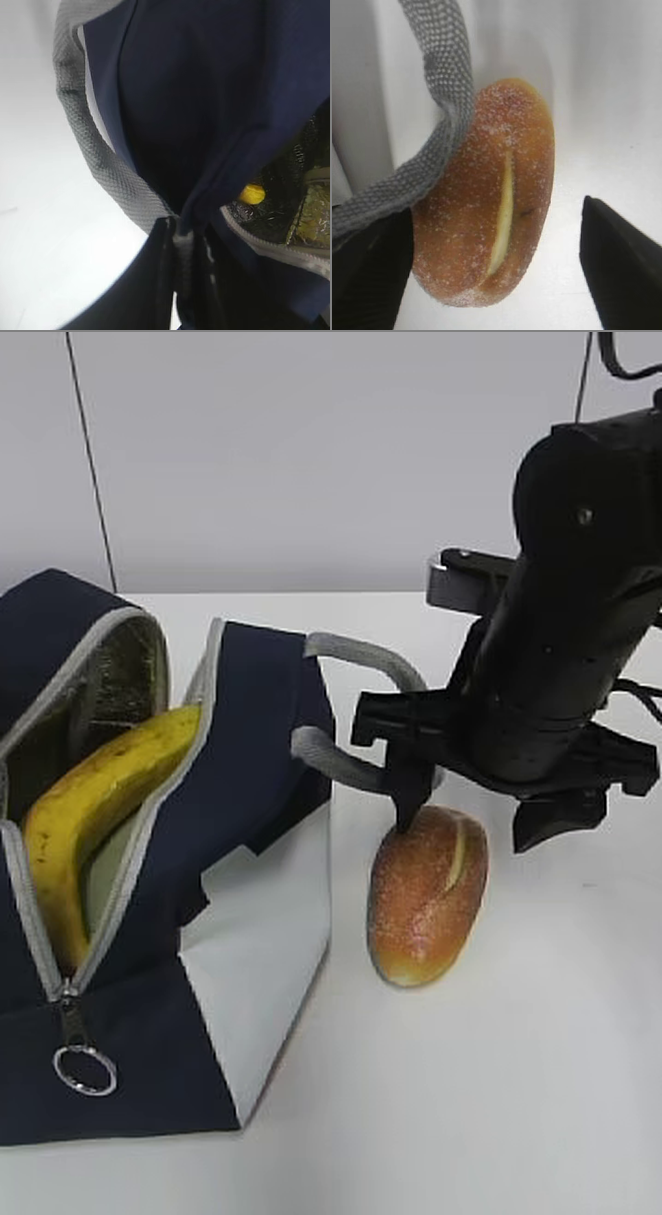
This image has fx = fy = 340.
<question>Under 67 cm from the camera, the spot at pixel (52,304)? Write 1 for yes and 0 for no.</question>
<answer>1</answer>
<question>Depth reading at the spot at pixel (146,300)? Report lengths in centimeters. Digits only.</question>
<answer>7</answer>
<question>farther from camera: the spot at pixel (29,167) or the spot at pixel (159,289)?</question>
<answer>spot at pixel (29,167)</answer>
